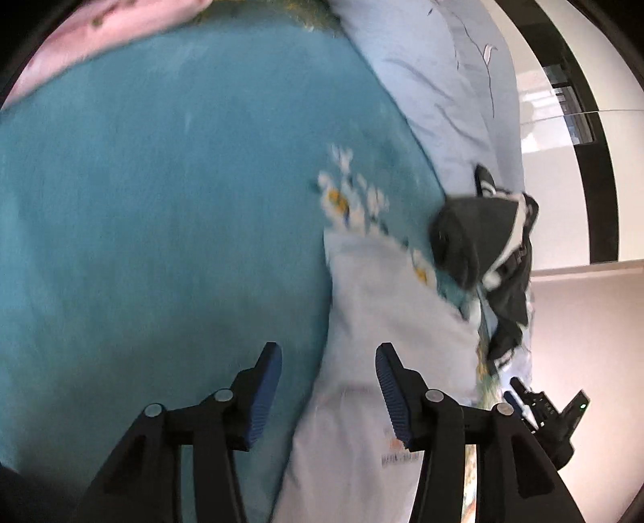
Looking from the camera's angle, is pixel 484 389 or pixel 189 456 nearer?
pixel 189 456

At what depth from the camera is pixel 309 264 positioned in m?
0.19

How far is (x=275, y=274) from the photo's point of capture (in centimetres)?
17.1

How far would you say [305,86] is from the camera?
216 millimetres

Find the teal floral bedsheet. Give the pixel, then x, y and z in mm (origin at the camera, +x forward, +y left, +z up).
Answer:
(160, 200), at (126, 99, 39)

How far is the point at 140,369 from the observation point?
0.10 meters

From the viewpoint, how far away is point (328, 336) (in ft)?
0.62

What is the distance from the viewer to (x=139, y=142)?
0.12 m

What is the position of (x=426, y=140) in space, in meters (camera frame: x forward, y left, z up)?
(0.341, -0.166, 0.199)

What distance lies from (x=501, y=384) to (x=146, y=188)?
86.6 cm

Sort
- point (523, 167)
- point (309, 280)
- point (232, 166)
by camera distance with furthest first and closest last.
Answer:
point (523, 167), point (309, 280), point (232, 166)

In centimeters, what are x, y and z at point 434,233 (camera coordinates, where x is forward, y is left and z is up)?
(30.4, -14.9, 3.9)

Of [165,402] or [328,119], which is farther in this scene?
[328,119]

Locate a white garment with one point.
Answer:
(386,321)

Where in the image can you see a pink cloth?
(92,35)

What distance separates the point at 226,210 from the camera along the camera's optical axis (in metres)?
0.15

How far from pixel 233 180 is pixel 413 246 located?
21.7cm

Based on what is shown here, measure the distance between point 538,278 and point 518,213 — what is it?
3.30 metres

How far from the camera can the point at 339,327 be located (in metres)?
0.19

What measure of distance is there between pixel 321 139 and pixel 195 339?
20.1cm
